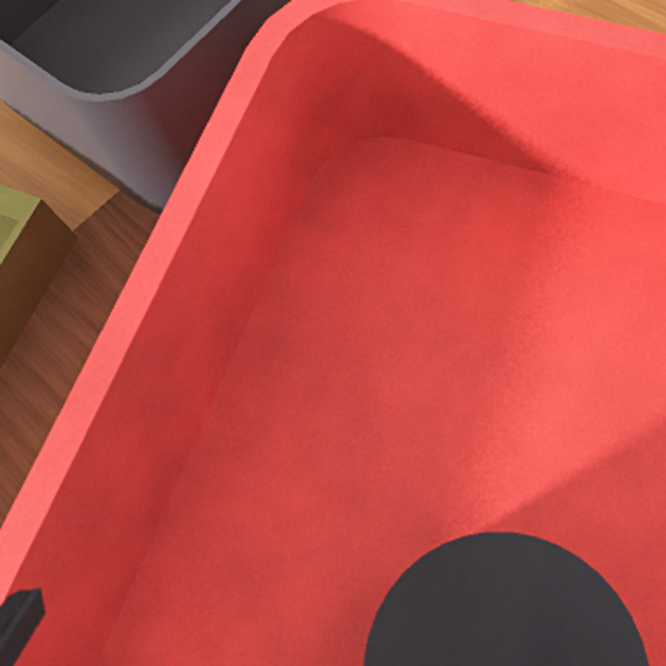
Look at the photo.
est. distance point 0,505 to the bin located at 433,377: 12cm
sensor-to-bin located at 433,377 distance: 18cm
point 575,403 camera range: 18cm
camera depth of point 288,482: 18cm
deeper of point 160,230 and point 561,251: Point 561,251
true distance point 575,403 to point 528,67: 8cm
